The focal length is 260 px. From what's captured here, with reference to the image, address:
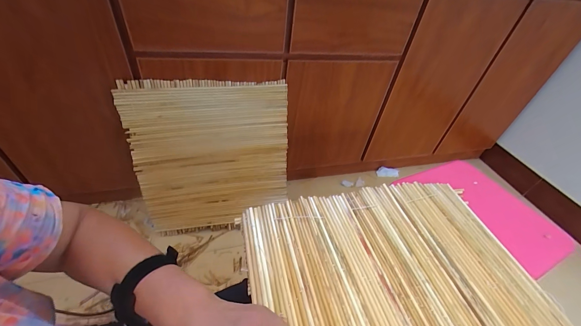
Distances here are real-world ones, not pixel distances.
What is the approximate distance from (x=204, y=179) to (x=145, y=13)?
45.4 centimetres

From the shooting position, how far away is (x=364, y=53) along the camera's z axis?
0.775 meters

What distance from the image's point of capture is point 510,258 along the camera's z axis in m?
0.423

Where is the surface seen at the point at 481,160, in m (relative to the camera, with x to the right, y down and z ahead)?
(0.999, -0.015, 1.338)

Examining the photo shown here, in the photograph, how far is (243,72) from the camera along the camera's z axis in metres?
0.704

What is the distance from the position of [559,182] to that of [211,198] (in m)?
1.442

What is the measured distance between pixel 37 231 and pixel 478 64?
1273 mm

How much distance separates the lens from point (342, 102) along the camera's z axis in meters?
0.862

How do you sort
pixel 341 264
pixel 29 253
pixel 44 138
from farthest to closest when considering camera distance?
1. pixel 44 138
2. pixel 341 264
3. pixel 29 253

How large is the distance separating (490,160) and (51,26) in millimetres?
1726

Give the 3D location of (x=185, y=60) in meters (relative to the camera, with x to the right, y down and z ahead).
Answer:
(-0.265, -0.261, 0.647)

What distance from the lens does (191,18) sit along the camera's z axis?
0.574 m

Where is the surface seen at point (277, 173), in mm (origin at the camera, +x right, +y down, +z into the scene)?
(-42, 36, 853)

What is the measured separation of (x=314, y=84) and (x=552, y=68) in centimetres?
105.7

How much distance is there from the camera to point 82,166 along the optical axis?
2.512 ft

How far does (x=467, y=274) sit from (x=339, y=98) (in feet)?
1.997

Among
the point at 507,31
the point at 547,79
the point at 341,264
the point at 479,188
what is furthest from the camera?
the point at 547,79

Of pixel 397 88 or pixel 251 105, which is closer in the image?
pixel 251 105

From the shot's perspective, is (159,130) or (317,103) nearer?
(159,130)

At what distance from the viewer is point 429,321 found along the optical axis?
33.0 cm

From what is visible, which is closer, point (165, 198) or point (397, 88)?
point (165, 198)

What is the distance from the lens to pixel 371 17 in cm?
71.0

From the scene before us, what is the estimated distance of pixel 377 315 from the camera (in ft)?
1.079
